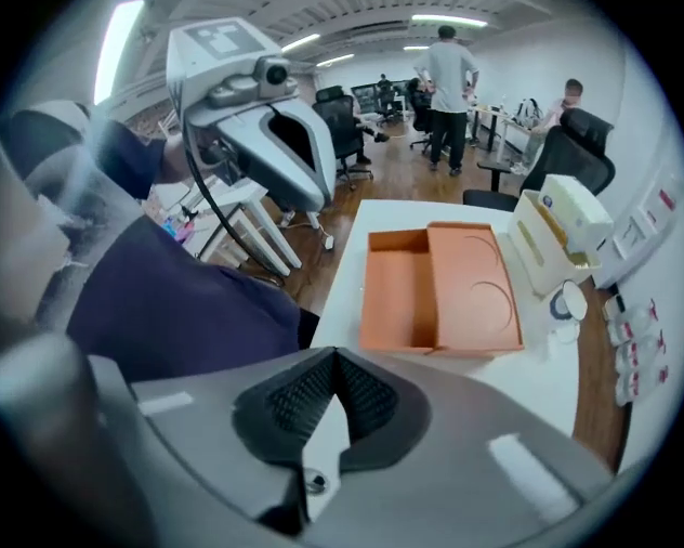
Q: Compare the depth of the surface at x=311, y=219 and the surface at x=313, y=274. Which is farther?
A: surface at x=311, y=219
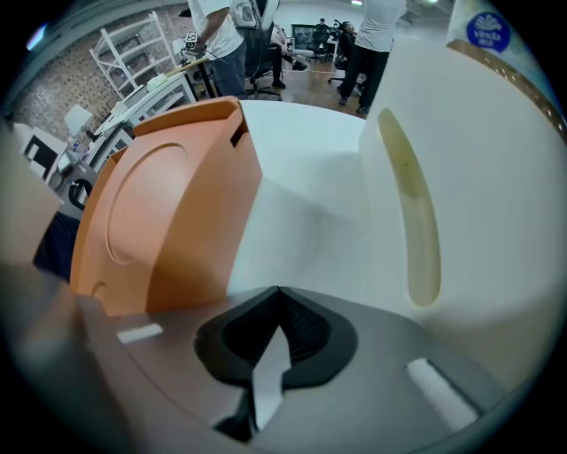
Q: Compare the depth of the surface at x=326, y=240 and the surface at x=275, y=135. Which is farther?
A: surface at x=275, y=135
